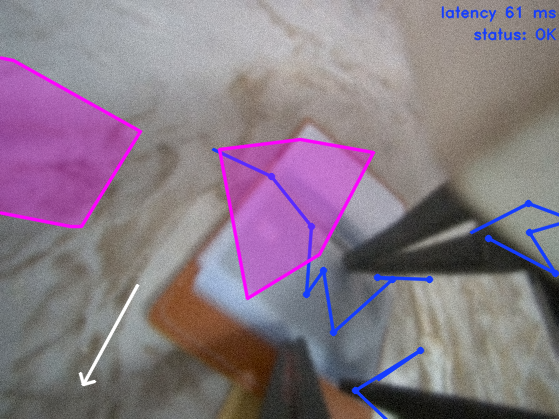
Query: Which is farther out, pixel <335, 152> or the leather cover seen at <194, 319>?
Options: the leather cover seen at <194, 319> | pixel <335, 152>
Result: pixel <335, 152>
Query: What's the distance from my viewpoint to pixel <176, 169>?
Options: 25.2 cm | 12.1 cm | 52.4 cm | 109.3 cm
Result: 12.1 cm
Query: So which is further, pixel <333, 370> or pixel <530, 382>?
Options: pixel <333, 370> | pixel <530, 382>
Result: pixel <530, 382>
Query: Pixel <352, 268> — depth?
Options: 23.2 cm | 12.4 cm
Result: 12.4 cm
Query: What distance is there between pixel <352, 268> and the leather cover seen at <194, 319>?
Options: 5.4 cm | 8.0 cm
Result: 8.0 cm
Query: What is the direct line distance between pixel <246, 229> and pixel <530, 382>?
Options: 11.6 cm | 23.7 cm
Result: 23.7 cm
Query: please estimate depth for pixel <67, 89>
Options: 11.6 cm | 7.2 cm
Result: 11.6 cm
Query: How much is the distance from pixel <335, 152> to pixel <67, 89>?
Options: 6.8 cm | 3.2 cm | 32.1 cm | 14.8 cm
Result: 14.8 cm
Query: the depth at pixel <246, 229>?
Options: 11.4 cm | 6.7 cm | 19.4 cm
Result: 11.4 cm
